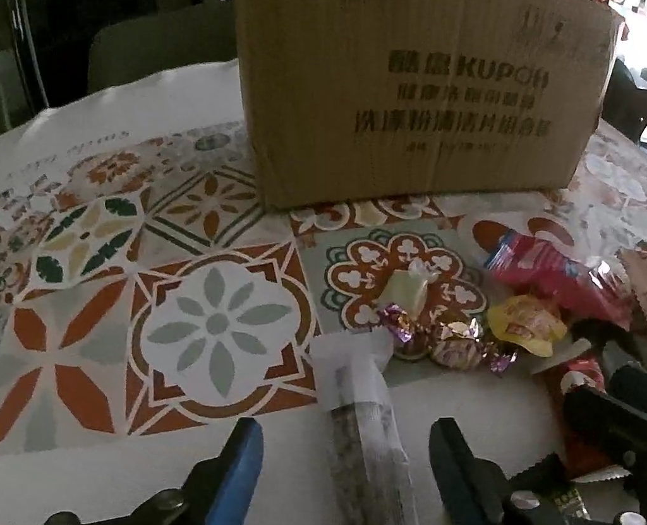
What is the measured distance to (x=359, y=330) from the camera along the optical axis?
0.161 metres

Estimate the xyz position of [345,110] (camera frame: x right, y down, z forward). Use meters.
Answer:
(0.010, -0.078, 0.187)

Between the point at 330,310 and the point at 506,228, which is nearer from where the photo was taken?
the point at 330,310

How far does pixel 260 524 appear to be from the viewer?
4.15 inches

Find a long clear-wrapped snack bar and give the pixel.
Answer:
(375,485)

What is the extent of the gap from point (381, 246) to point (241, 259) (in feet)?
0.243

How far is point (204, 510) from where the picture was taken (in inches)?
2.66

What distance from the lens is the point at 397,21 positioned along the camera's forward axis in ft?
0.512

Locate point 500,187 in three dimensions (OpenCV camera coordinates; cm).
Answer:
(12.0, -5.6, 24.5)

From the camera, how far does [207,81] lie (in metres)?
0.464

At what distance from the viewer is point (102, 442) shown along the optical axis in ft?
0.410

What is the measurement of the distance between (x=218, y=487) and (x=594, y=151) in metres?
0.446

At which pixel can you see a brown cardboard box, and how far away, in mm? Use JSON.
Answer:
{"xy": [413, 82], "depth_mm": 181}

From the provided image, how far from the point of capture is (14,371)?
0.486 feet

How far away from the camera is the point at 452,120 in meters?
0.201

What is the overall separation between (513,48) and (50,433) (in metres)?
0.294

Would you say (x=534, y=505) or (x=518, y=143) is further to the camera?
(x=518, y=143)

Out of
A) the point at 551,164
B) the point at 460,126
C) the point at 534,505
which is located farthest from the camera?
the point at 551,164

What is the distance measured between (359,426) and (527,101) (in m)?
0.204
